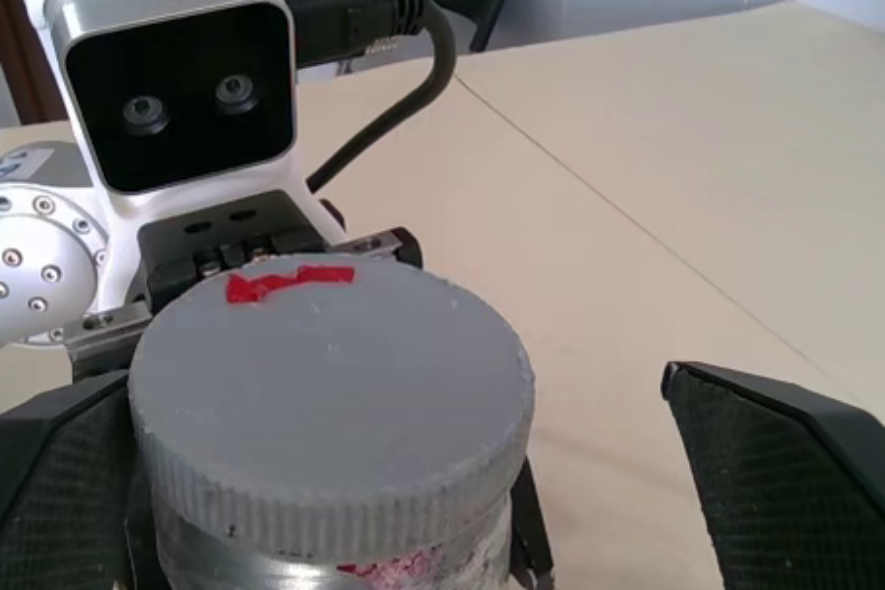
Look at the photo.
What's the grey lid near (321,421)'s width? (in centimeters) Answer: Probably around 4.3 cm.
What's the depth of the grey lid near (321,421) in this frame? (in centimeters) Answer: The grey lid near (321,421) sits about 8.1 cm away.
